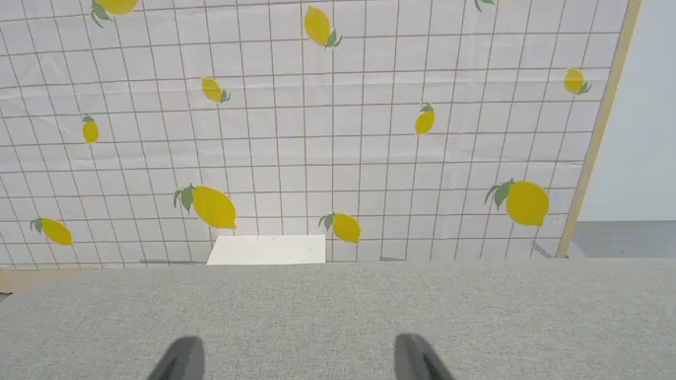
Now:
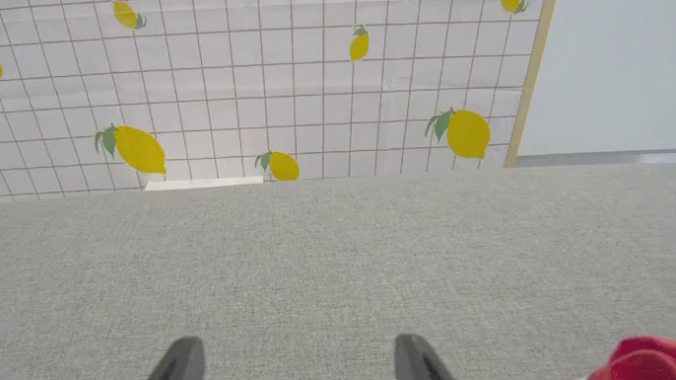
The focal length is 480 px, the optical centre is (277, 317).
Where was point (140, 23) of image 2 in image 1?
[224, 97]
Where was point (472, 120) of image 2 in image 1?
[532, 191]
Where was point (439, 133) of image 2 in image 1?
[499, 201]
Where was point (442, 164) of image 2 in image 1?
[500, 230]
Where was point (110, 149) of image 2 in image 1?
[187, 206]
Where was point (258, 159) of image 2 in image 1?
[322, 219]
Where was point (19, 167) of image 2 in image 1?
[103, 217]
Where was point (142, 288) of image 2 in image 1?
[245, 370]
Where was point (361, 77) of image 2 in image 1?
[424, 149]
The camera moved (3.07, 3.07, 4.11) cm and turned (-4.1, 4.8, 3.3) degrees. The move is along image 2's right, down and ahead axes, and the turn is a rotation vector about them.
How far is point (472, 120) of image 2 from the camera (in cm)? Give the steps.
In image 1: (532, 191)
Lens distortion: small
Without the rotation = (532, 191) rotated by (4.1, -4.8, -3.3) degrees = (479, 146)
Parallax in y = 146 − 120 = 26 px
Pixels from centre = 146 − 317 = -171 px
Depth = (focal length × move down − pixels from centre × move ahead) ÷ parallax = (480 × 3.07 − (-171) × 4.11) ÷ 26 = (1473.6 − (-702.81)) ÷ 26 = 2176.41 ÷ 26 = 83.7 cm
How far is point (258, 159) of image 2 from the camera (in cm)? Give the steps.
In image 1: (322, 219)
Lens distortion: small
Without the rotation = (322, 219) rotated by (4.1, -4.8, -3.3) degrees = (275, 182)
Parallax in y = 182 − 159 = 23 px
Pixels from centre = 182 − 317 = -135 px
Depth = (focal length × move down − pixels from centre × move ahead) ÷ parallax = (480 × 3.07 − (-135) × 4.11) ÷ 23 = (1473.6 − (-554.85)) ÷ 23 = 2028.45 ÷ 23 = 88.2 cm
